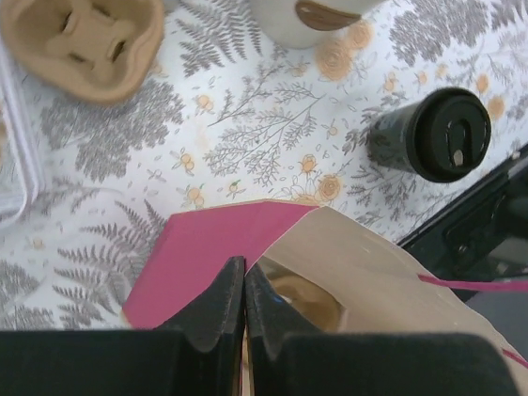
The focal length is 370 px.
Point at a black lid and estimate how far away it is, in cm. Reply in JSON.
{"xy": [452, 127], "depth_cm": 33.6}
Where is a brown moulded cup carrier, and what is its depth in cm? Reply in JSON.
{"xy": [92, 44], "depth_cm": 31.0}
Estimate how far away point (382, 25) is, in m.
0.414
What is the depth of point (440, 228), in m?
0.484
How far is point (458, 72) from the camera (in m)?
0.453
